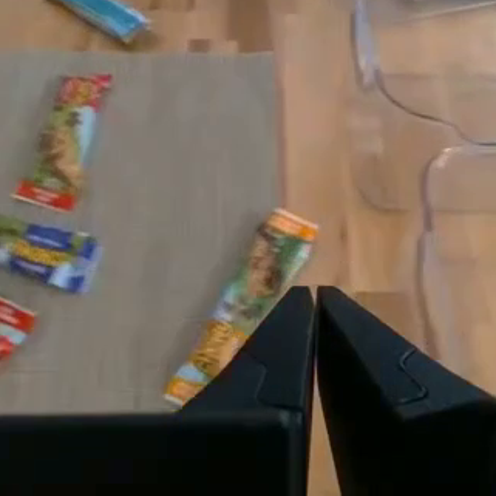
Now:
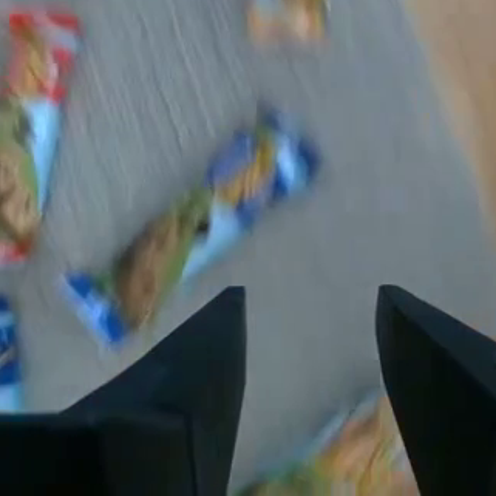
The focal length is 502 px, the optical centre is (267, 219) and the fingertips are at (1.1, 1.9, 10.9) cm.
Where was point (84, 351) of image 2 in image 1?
out of view
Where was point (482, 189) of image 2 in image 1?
out of view
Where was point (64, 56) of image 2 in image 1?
[6, 346]
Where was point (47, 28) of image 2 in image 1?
[4, 317]
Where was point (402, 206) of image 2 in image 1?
out of view
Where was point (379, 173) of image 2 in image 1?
out of view
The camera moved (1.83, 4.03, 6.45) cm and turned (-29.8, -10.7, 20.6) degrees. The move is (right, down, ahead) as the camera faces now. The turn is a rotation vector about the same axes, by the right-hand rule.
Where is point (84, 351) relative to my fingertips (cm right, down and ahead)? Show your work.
In image 1: out of view, so can't triangulate
Depth: about 26.0 cm
Right of the camera = (x - centre x) * depth / focal length = (84 - 267) * 26.0 / 502 = -9.5 cm
Down from the camera = (y - centre y) * depth / focal length = (351 - 219) * 26.0 / 502 = 6.8 cm
From the fingertips = (right, down, depth) - fingertips = (-9.5, 6.8, 26.0) - (1.1, 1.9, 10.9) = (-10.6, 4.9, 15.1) cm
Between the fingers? no
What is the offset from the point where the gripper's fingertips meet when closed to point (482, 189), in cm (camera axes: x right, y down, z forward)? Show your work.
In image 1: out of view, so can't triangulate
Depth: about 22.0 cm
Right of the camera = (x - centre x) * depth / focal length = (482 - 267) * 22.0 / 502 = 9.4 cm
Down from the camera = (y - centre y) * depth / focal length = (189 - 219) * 22.0 / 502 = -1.3 cm
From the fingertips = (right, down, depth) - fingertips = (9.4, -1.3, 22.0) - (1.1, 1.9, 10.9) = (8.3, -3.2, 11.1) cm
Between the fingers? no
